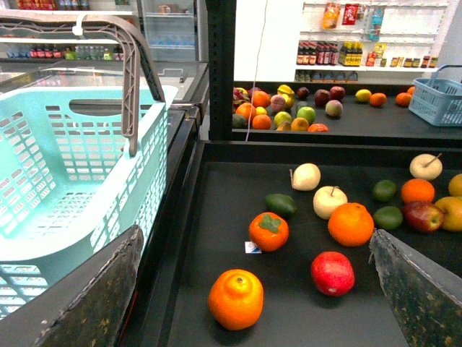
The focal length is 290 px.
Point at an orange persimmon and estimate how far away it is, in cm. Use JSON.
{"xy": [268, 231], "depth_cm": 61.3}
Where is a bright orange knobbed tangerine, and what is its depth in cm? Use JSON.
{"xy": [235, 299], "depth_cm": 45.2}
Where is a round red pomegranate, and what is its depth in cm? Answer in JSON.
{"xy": [332, 273], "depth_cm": 51.7}
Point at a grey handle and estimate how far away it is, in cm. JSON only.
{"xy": [131, 87], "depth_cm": 26.5}
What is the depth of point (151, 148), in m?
0.355
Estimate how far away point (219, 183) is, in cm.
87.6
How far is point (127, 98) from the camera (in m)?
0.265
